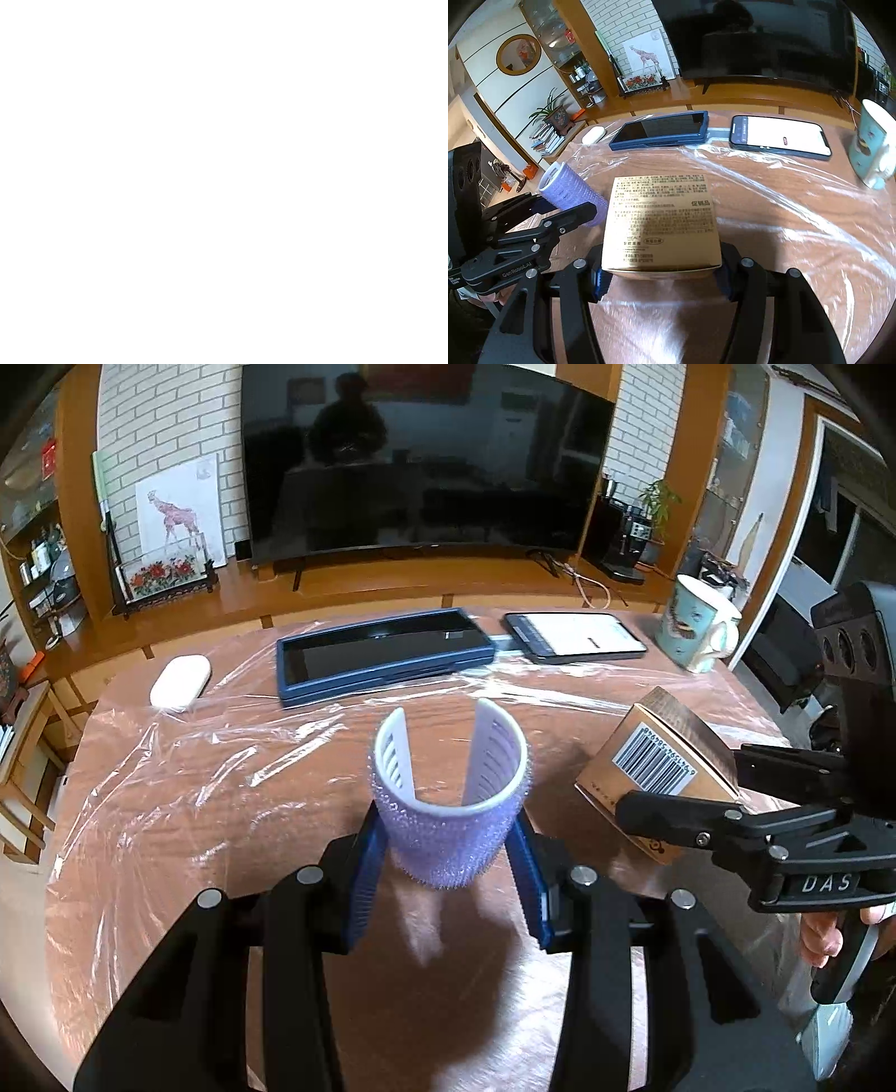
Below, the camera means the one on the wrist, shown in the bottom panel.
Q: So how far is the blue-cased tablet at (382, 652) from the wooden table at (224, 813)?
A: Approximately 14.4 cm
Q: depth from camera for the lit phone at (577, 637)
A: Approximately 29.1 cm
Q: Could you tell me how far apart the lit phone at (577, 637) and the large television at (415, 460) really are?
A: Approximately 93.7 cm
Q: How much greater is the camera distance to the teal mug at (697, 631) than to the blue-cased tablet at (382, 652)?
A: Approximately 4.0 cm
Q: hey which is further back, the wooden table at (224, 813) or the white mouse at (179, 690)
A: The white mouse
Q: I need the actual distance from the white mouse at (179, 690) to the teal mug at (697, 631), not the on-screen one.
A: Approximately 46.1 cm
